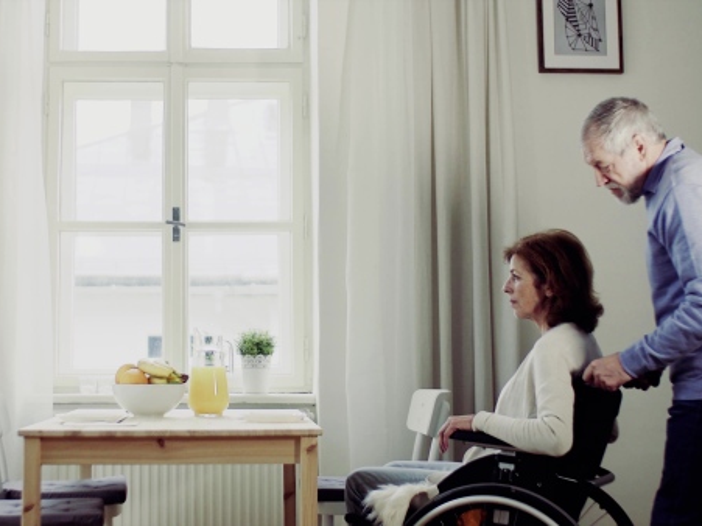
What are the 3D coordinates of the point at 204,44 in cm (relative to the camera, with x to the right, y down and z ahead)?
(-57, -85, 354)

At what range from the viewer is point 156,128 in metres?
3.48

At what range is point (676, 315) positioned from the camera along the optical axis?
181cm

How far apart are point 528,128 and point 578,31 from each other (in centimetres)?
40

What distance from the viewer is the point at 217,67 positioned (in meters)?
3.49

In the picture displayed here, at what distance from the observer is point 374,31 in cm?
320

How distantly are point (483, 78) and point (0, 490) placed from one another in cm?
205

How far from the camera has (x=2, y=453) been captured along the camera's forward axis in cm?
276

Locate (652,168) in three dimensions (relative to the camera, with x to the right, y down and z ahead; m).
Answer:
(0.64, -0.20, 1.97)

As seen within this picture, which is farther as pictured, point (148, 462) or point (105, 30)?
point (105, 30)

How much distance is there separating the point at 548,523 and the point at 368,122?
1779 mm

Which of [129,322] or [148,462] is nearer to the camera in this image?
[148,462]

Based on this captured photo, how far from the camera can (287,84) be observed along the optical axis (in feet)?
11.5

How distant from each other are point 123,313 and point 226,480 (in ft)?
2.49

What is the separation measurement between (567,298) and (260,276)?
1643mm

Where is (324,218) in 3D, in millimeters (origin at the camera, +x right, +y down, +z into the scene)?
(-93, -156, 3212)

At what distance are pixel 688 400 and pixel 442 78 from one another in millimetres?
1670

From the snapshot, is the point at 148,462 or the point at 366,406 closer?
the point at 148,462

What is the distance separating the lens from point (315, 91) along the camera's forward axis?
3363 mm

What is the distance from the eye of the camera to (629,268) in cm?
330

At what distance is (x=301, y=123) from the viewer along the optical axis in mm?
3489
